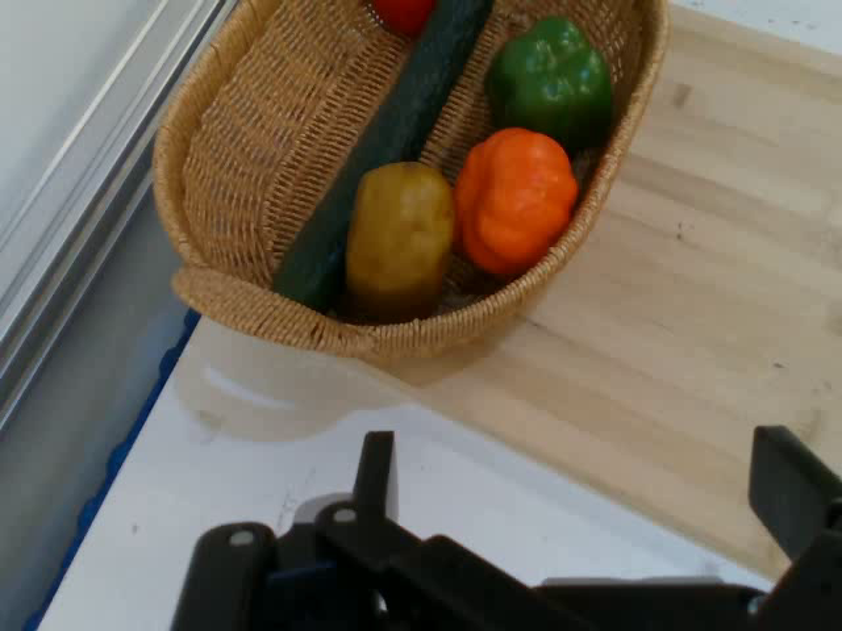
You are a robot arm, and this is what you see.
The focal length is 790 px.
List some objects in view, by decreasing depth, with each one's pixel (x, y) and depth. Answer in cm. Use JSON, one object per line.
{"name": "wicker basket", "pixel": [263, 122], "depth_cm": 54.1}
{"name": "wooden cutting board", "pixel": [701, 309], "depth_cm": 47.3}
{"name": "green bell pepper", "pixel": [550, 80], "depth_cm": 45.8}
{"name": "green cucumber", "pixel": [311, 274], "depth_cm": 45.6}
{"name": "orange bell pepper", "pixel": [517, 191], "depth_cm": 42.9}

